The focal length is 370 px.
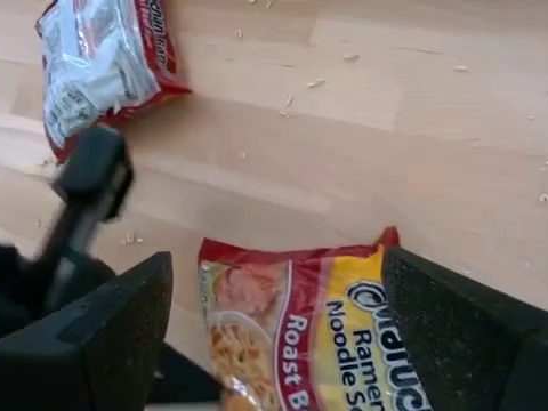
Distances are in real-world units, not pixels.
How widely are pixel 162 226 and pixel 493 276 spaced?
0.198 metres

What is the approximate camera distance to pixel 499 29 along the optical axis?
0.224 metres

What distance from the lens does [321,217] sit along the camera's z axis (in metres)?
0.227

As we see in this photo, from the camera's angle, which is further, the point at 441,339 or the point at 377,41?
the point at 377,41

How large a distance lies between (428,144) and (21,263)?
214mm

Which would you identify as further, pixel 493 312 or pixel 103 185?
pixel 103 185

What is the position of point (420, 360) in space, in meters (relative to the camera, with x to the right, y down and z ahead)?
(0.035, 0.037, 0.092)

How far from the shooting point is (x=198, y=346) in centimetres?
22.9

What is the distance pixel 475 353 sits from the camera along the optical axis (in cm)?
7.3

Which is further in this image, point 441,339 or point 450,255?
point 450,255

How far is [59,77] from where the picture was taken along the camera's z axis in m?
0.254

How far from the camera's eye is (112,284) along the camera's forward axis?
78mm

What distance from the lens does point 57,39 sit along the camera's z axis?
26.8 centimetres

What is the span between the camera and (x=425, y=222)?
213 millimetres

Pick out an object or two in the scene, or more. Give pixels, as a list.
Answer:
- orange noodle packet (317, 314)

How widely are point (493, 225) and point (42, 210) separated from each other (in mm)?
307

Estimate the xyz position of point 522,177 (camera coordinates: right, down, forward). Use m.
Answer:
(0.131, -0.015, 0.207)

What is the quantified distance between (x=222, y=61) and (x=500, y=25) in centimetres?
17.3
